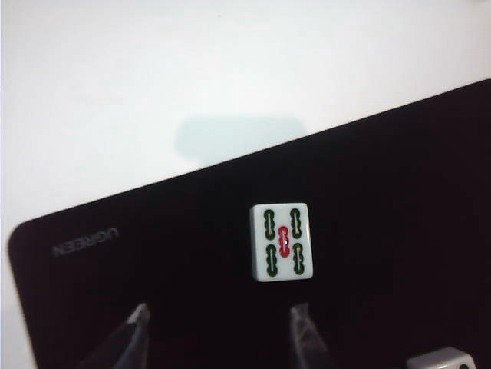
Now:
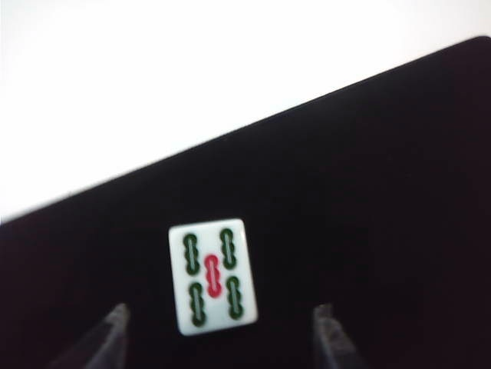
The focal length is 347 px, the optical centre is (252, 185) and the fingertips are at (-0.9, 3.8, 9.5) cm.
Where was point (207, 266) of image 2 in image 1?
[280, 234]
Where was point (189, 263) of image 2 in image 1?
[267, 230]
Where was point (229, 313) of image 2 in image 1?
[294, 269]
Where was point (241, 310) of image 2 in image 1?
[302, 268]
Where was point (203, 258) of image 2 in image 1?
[277, 228]
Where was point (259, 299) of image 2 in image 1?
[314, 261]
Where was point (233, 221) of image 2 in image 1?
[300, 204]
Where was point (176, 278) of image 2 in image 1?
[257, 240]
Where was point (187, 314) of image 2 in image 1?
[264, 266]
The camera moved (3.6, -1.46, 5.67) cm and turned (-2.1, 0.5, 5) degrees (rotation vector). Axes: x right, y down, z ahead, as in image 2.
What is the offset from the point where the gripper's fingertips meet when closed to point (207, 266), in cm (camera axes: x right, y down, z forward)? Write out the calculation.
Same point in image 1: (280, 234)
Lens distortion: small
Corrected for the turn = (280, 234) rotated by (2.1, -0.5, -5) degrees = (280, 219)
Parallax in x = 280 - 207 = 73 px
Pixels from centre = 280 - 252 = 28 px
Depth = (focal length * move right - pixels from centre * move ahead) / parallax = (347 * 3.6 - 28 * 5.67) / 73 = (1249.2 - 158.76) / 73 = 1090.44 / 73 = 14.9 cm
Right of the camera = (x - centre x) * depth / focal length = (207 - 252) * 14.9 / 347 = -1.9 cm
Down from the camera = (y - centre y) * depth / focal length = (266 - 185) * 14.9 / 347 = 3.5 cm
Offset = (right, down, depth) - fingertips = (-1.9, 3.5, 14.9) - (-0.9, 3.8, 9.5) = (-1.0, -0.3, 5.4) cm
Is that point where the fingertips would close? no
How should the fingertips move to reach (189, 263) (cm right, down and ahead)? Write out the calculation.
Same point in image 1: (267, 230)
Lens distortion: small
Corrected for the turn = (267, 230) rotated by (2.1, -0.5, -5) degrees = (267, 216)
Parallax in x = 267 - 189 = 78 px
Pixels from centre = 267 - 252 = 15 px
Depth = (focal length * move right - pixels from centre * move ahead) / parallax = (347 * 3.6 - 15 * 5.67) / 78 = (1249.2 - 85.05) / 78 = 1164.15 / 78 = 14.9 cm
Right of the camera = (x - centre x) * depth / focal length = (189 - 252) * 14.9 / 347 = -2.7 cm
Down from the camera = (y - centre y) * depth / focal length = (263 - 185) * 14.9 / 347 = 3.3 cm
Offset = (right, down, depth) - fingertips = (-2.7, 3.3, 14.9) - (-0.9, 3.8, 9.5) = (-1.8, -0.5, 5.4) cm
Is that point where the fingertips would close? no
